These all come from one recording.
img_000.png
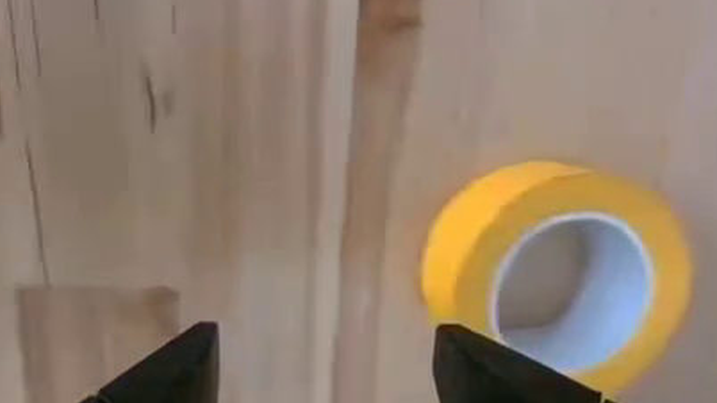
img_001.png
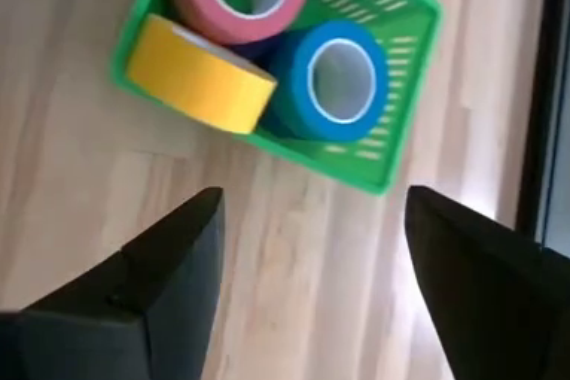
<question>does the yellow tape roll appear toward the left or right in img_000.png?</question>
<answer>right</answer>
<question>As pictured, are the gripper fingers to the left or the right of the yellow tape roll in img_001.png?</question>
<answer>right</answer>
